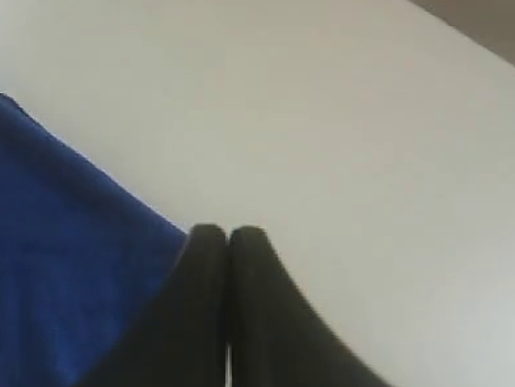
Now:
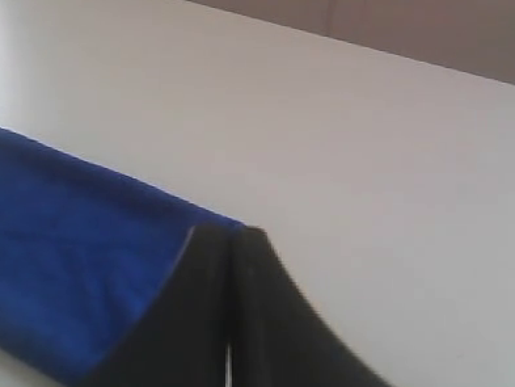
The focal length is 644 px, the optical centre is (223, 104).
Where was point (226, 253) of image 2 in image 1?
on the gripper
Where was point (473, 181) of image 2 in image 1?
[465, 218]
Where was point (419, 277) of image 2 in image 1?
[377, 342]
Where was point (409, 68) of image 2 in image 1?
[433, 37]
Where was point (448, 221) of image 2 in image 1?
[425, 269]
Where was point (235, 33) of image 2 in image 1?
out of view
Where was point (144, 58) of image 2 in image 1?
out of view
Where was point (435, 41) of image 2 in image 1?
out of view
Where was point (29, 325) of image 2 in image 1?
out of view
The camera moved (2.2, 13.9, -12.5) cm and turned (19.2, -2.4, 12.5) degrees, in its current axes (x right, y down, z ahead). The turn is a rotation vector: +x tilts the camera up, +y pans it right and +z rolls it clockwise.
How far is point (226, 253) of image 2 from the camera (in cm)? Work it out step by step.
Same point in image 1: it moves with the camera, so can't triangulate
Depth by eye: about 10.3 cm
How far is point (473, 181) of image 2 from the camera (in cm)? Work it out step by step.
Same point in image 1: (465, 218)
Lens distortion: small
Without the rotation = (465, 218) rotated by (-19.2, 2.4, -12.5) degrees = (573, 397)
Shift in y = 397 - 181 = 216 px
Pixels from centre = 397 - 104 = 293 px
Depth = (focal length * move down - pixels from centre * move ahead) / shift = (644 * 13.9 - 293 * (-12.5)) / 216 = (8951.6 - (-3662.5)) / 216 = 12614.1 / 216 = 58.4 cm
